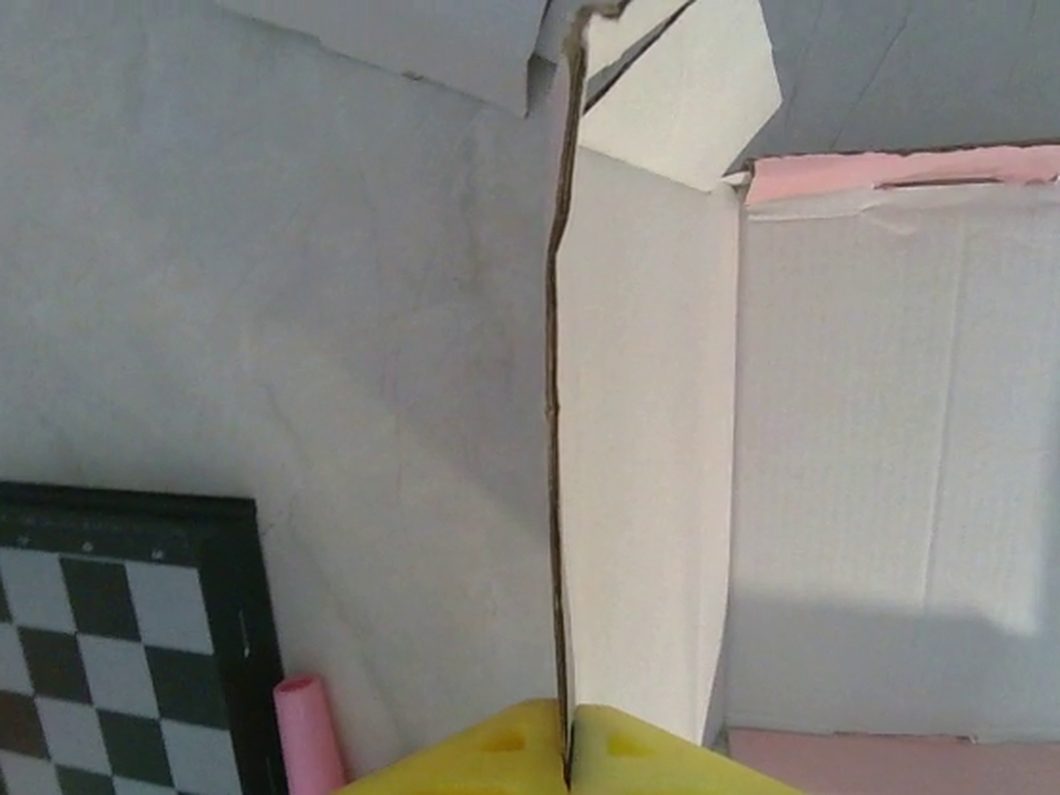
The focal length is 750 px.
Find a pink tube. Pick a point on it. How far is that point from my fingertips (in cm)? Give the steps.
Where the fingertips would meet: at (566, 744), depth: about 9.3 cm
Pink tube: at (306, 727), depth: about 35.2 cm
Forward = object depth - fingertip depth = 35.2 - 9.3 = 25.9 cm
Right of the fingertips: about -11.8 cm
Down from the fingertips: about 9.0 cm
Distance = sqrt(forward^2 + right^2 + down^2) = sqrt(25.9^2 + (-11.8)^2 + 9.0^2) = 29.9 cm
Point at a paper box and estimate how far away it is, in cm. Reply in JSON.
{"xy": [866, 429], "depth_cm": 24.9}
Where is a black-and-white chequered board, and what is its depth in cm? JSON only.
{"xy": [90, 650], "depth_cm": 35.1}
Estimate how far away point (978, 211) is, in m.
0.229
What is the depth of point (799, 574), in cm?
26.7
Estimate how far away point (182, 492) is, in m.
0.359
